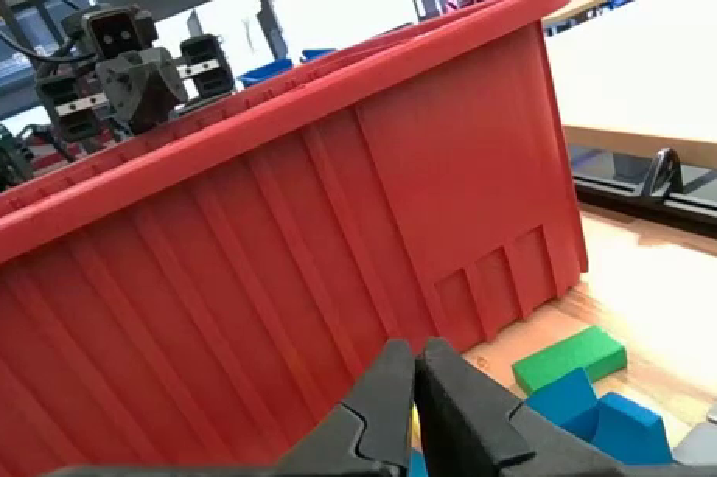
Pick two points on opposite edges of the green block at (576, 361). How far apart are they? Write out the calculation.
Actual span ≈ 6.3 cm
Edges: (521, 387), (617, 342)
Span in pixels = √((617 − 521)² + (387 − 342)²) = 106 px
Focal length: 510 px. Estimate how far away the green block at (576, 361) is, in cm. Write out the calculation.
Depth = focal length × actual span ÷ span in pixels = 510 × 6.3 ÷ 106 = 30.3 cm
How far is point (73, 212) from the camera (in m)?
0.205
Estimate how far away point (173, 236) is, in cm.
23.8
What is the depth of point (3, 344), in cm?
22.1
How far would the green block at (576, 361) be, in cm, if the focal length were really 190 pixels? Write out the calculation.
Depth = focal length × actual span ÷ span in pixels = 190 × 6.3 ÷ 106 = 11.3 cm
